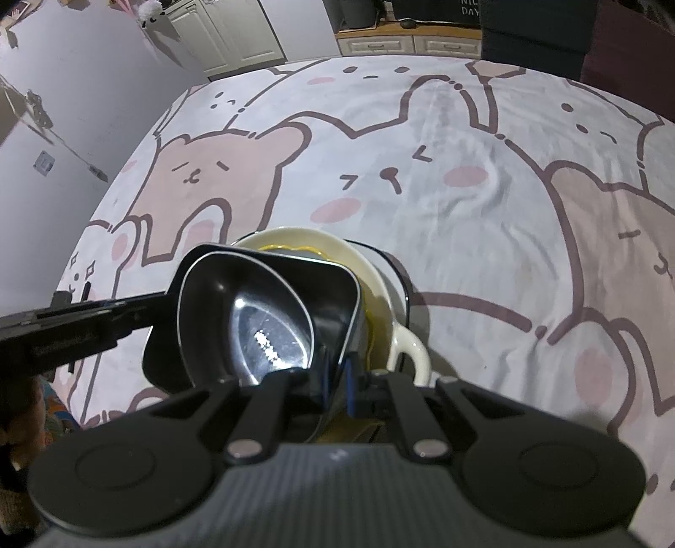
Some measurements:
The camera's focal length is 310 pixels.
If I drew a straight line from the spot at pixel (150, 76) to the spot at pixel (511, 184), how long would it be, in centimetres? Roughly is fine.
Answer: Approx. 112cm.
Camera distance of the spot at pixel (398, 177), in centimetres? Roughly is fine.
Answer: Approx. 32cm.
Looking at this photo, would you say the spot at pixel (469, 197) is nearer to the camera than the spot at pixel (373, 294)?
Answer: No.
